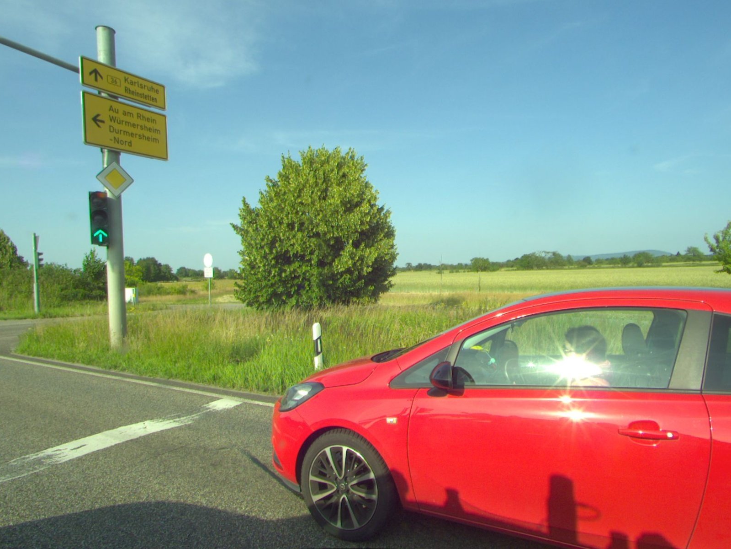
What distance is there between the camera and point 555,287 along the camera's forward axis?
148 ft

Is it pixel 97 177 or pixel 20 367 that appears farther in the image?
pixel 97 177

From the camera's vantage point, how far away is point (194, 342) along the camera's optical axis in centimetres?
939

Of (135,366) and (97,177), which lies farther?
(97,177)

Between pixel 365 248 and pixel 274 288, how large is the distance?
4026mm

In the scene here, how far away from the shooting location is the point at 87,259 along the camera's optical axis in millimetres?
29618

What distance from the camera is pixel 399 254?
65.3ft

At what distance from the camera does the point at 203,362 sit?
8.09 meters

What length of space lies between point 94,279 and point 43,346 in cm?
2250

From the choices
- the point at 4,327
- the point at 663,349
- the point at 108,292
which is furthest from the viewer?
the point at 108,292

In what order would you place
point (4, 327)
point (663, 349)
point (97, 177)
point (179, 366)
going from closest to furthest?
point (663, 349)
point (179, 366)
point (97, 177)
point (4, 327)

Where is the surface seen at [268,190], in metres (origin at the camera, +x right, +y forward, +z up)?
(-3.91, 17.98, 3.26)

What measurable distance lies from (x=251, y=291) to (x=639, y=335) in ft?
56.3

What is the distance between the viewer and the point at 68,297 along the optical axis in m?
27.2

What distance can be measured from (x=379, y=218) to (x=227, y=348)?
1195 cm

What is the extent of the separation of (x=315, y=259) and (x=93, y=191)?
868 centimetres

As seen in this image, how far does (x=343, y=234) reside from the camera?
17.4 metres

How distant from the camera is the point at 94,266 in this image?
29.7 m

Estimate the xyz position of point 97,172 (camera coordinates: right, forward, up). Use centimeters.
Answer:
(-591, 970, 216)

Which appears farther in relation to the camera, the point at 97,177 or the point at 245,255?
the point at 245,255

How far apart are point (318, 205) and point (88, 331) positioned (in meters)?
9.09

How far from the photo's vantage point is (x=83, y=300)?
27.7 metres

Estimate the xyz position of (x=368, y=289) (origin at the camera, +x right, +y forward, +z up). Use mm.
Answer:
(107, 18233, -589)
